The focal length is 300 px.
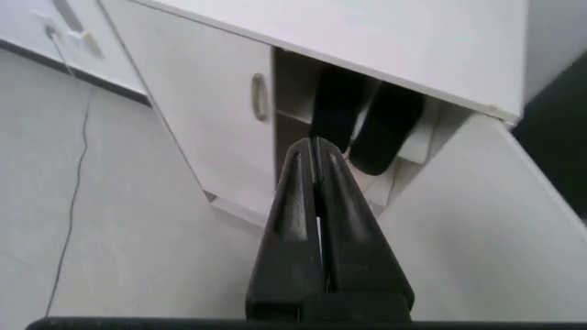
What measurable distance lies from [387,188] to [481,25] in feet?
1.563

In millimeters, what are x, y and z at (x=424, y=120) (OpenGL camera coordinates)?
(278, 90, -636)

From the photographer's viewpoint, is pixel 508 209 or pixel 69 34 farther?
pixel 69 34

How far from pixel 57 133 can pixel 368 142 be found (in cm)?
142.0

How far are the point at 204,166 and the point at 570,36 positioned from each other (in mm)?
844

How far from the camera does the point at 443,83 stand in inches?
14.12

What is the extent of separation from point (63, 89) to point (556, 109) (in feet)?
5.987

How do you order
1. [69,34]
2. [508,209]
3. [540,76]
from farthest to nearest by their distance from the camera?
[69,34] → [540,76] → [508,209]

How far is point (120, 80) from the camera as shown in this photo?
1317mm

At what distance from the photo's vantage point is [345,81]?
643mm

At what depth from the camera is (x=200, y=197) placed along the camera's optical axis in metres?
1.221

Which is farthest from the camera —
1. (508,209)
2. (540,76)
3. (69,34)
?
(69,34)

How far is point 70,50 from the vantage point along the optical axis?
129.2 centimetres

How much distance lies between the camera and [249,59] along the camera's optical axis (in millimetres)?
435

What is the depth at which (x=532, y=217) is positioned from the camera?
1.096 ft

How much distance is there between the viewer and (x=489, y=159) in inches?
14.46

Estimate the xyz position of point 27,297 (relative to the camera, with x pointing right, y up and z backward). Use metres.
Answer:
(-0.941, -0.479, -1.065)

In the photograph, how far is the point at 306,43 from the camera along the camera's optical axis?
1.255 feet

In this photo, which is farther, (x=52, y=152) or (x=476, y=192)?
(x=52, y=152)

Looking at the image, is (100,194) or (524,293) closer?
(524,293)

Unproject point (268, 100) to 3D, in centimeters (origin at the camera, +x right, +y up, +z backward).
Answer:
(-4.0, 10.3, -49.7)

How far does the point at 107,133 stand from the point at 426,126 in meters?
1.318

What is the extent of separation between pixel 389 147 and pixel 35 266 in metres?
1.323
